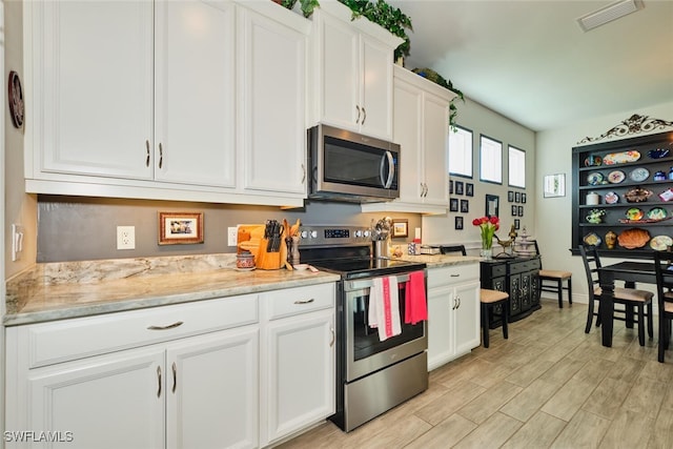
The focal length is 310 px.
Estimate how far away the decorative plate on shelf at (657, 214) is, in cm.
431.6
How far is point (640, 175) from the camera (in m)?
4.47
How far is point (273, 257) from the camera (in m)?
1.94
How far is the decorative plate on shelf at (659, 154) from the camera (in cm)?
427.0
